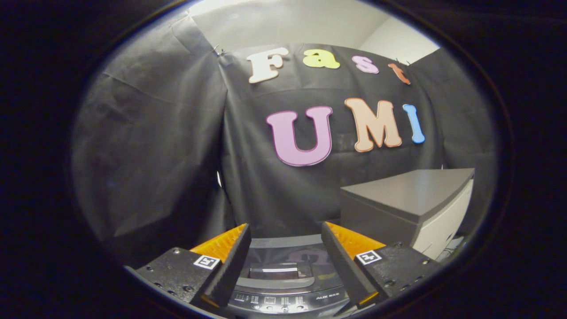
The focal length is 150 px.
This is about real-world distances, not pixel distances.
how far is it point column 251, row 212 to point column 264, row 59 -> Close to 82.0cm.
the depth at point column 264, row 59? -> Somewhere near 53.7cm.
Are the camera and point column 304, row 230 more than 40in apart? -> no
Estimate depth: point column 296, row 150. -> Close to 52.9cm.
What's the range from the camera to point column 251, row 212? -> It's about 52.4cm away.
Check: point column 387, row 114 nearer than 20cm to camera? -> no
